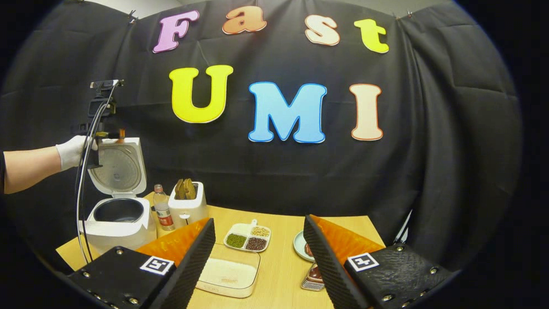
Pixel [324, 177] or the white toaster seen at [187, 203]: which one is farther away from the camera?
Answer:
Pixel [324, 177].
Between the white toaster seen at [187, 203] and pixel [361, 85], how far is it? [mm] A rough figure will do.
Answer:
905 millimetres.
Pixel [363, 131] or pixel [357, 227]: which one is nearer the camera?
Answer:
Pixel [357, 227].
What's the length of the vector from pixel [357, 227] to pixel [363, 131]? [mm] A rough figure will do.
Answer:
468 millimetres.
